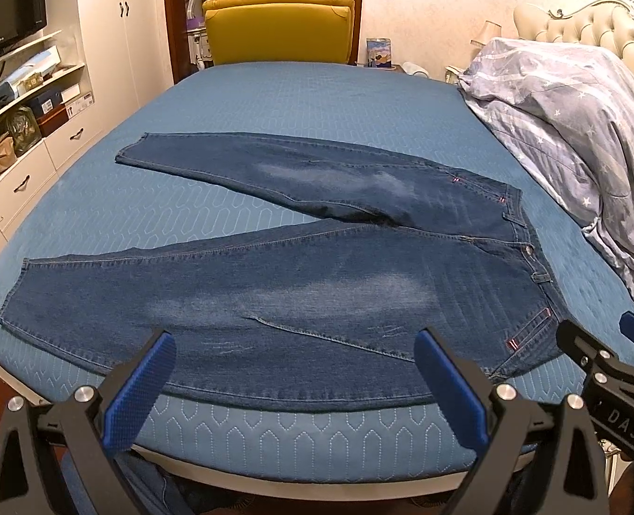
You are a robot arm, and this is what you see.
camera to the bed at (297, 98) distance pls
86.9 cm
please estimate depth for the yellow chair at (281, 27)
118.9 cm
For the spot at pixel (503, 337) and the spot at pixel (237, 111), which is farther from the camera?
the spot at pixel (237, 111)
